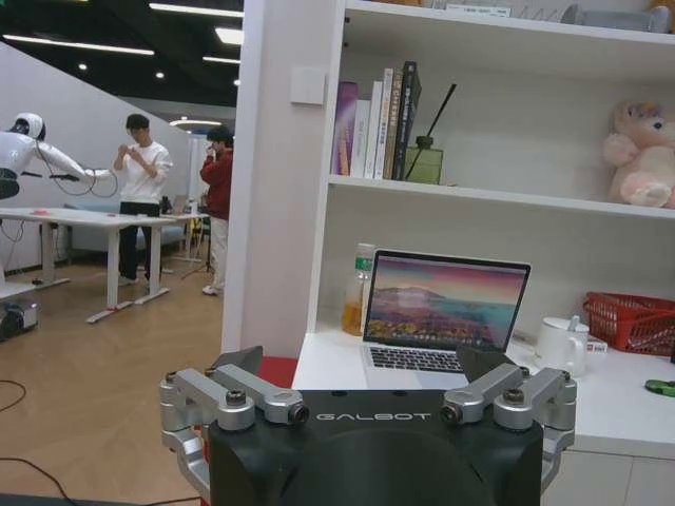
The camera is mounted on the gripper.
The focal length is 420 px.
Depth estimate for the spot at pixel (390, 352), please. Reply in plain English.
Answer:
About 82.1 centimetres from the camera.
Tell me the distance between the camera and the spot at pixel (156, 475). Reply in plain English.
Answer:
About 149.5 centimetres from the camera.
between the spot at pixel (76, 285) and the spot at pixel (247, 95) which is further from camera
Reply in plain English.
Answer:
I'd go with the spot at pixel (76, 285).
